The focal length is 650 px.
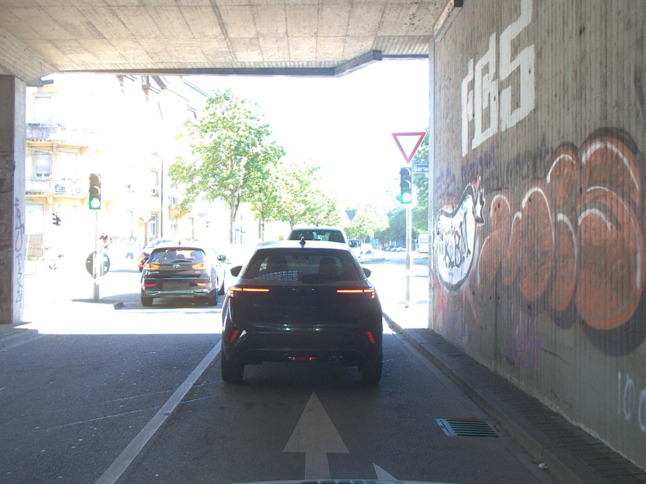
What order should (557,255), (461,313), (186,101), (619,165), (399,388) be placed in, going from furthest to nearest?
(186,101)
(461,313)
(399,388)
(557,255)
(619,165)

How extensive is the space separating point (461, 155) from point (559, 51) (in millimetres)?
3623

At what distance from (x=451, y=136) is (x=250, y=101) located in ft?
155

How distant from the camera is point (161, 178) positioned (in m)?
56.0

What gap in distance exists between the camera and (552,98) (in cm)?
597

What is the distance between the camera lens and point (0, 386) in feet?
22.1

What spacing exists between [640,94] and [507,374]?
3687 millimetres

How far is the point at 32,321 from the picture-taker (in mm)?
11443

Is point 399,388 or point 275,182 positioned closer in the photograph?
point 399,388

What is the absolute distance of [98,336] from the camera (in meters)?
10.5

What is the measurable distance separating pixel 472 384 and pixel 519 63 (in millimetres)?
3280

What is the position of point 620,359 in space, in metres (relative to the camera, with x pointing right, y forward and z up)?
(2.11, 4.66, -0.80)

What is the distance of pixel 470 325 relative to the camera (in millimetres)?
8794

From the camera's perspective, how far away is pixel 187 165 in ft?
171

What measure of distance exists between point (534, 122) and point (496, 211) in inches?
56.8

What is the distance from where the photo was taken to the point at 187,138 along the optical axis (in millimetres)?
52870

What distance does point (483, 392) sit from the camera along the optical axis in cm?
670

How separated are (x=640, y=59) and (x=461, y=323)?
5474mm

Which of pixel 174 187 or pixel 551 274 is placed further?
pixel 174 187

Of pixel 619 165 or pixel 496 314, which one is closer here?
pixel 619 165

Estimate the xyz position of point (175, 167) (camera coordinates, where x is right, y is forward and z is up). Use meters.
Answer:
(-11.74, 51.55, 5.60)

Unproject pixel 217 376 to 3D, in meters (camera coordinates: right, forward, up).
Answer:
(-1.20, 7.42, -1.46)

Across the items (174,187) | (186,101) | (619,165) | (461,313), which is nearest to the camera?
(619,165)
